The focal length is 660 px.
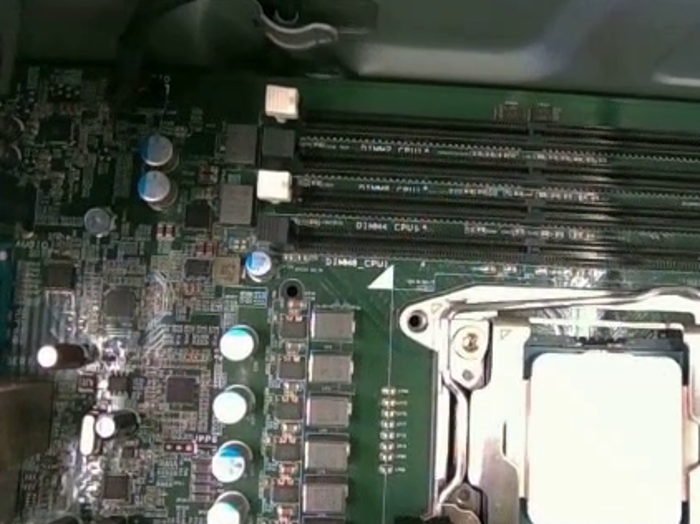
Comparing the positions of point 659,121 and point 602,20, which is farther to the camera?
point 659,121

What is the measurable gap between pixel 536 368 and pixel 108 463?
0.355 feet

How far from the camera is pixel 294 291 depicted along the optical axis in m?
0.168

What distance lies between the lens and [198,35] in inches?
6.25

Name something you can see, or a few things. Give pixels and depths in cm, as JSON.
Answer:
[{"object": "shut cpu cover", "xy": [471, 431], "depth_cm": 16.0}, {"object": "motherboard", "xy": [153, 355], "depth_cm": 16.7}]

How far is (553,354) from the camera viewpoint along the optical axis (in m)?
0.160

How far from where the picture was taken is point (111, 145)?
172 mm

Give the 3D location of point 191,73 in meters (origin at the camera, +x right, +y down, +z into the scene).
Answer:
(-0.041, -0.049, 0.174)

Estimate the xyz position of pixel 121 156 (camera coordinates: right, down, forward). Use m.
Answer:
(-0.058, -0.027, 0.172)

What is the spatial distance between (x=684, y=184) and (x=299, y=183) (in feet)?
0.334

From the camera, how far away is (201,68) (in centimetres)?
17.4

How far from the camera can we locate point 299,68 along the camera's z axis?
17.3cm

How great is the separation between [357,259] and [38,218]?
0.082m

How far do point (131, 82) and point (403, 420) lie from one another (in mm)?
104

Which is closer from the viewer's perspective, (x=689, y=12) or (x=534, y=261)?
(x=689, y=12)

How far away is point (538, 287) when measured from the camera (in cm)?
16.7

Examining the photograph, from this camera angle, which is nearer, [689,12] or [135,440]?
[689,12]

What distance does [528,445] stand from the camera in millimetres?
158
